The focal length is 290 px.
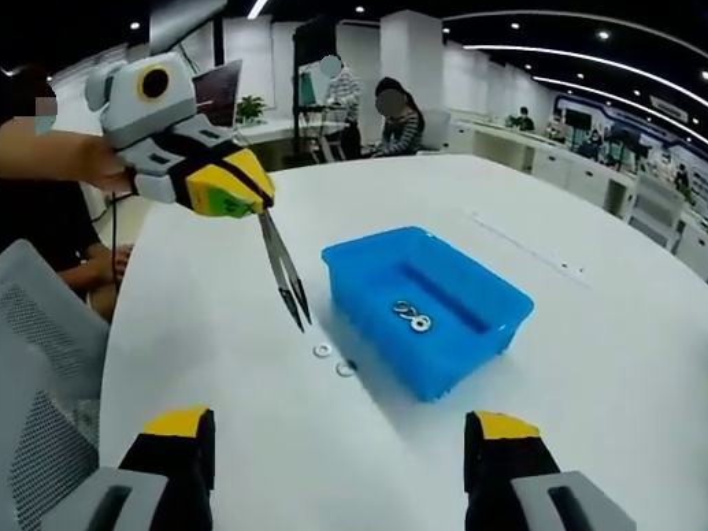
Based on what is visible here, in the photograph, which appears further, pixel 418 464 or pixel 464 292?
pixel 464 292

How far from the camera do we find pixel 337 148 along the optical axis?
7.951 ft

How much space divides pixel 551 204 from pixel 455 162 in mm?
410

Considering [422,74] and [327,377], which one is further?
[422,74]

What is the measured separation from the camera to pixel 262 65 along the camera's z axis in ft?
11.543

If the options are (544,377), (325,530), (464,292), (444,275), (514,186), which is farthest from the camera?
(514,186)

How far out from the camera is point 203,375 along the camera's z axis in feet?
0.682

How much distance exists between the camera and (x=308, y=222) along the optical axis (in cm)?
46.3

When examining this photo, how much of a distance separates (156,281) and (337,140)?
2.359 m

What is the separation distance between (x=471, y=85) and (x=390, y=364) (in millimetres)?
5832

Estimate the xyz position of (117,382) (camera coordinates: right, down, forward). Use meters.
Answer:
(-0.221, 0.105, 0.186)

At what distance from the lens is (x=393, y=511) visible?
12.5 centimetres

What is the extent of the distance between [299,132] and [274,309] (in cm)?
205.9

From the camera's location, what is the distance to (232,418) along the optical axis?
17.8 cm

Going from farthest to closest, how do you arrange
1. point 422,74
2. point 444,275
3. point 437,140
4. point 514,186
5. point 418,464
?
point 422,74, point 437,140, point 514,186, point 444,275, point 418,464

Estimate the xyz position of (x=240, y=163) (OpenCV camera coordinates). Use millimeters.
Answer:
(-70, -65, 164)

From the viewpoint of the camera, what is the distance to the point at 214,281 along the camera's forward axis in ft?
1.069

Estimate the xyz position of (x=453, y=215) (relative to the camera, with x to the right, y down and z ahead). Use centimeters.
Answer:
(18.1, -9.2, 49.9)

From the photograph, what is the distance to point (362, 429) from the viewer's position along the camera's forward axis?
0.177 m

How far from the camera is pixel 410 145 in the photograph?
2.034 metres

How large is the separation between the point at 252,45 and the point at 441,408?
492.5cm

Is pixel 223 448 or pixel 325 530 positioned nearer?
pixel 325 530

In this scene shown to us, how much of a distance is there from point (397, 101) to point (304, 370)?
2203mm
